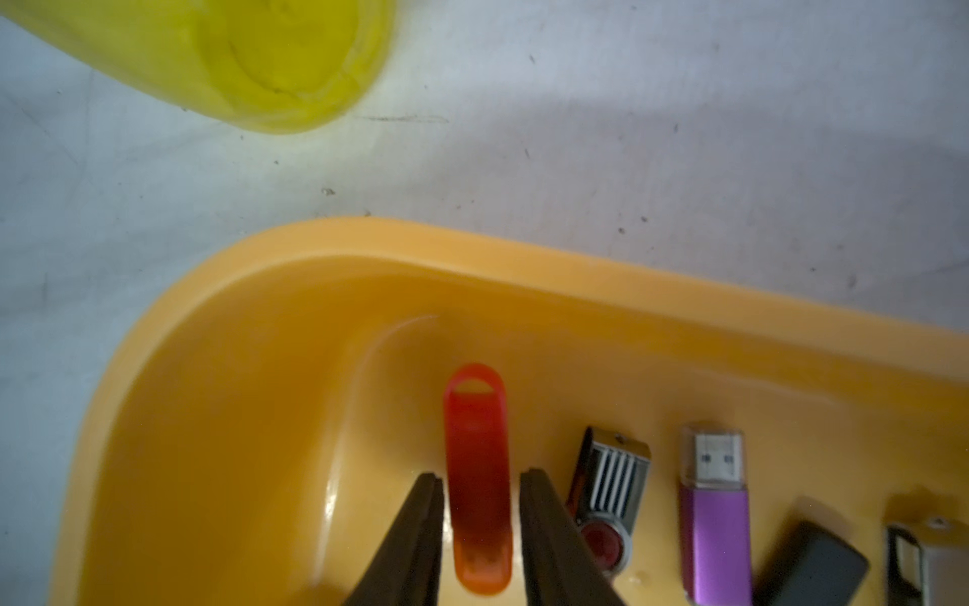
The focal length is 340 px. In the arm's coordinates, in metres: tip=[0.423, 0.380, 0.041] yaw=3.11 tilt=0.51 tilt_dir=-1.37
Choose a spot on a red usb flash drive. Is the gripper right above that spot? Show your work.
Red usb flash drive: pixel (474, 419)
Going straight down, the gripper lands at: (481, 491)
Offset right in the image ≈ -0.001 m
Offset up in the image ≈ 0.021 m
Image right, in the arm's axes = (cos(yaw), sin(yaw)) = (cos(3.11), sin(3.11)) = (-1.000, 0.032)
Image up, in the arm's axes = (-sin(yaw), cos(yaw)) = (-0.032, -1.000)
Move = offset right · image right + offset up · image up = -0.001 · (-1.000, 0.032) + 0.021 · (-0.032, -1.000) = (0.000, -0.021) m
Goal = tip + move = (0.423, 0.380) + (0.000, -0.021) = (0.423, 0.359) m
Distance to move = √(0.000² + (-0.021)²) = 0.021 m
Lined up (within 0.02 m)? 0.021 ≥ 0.02, so no
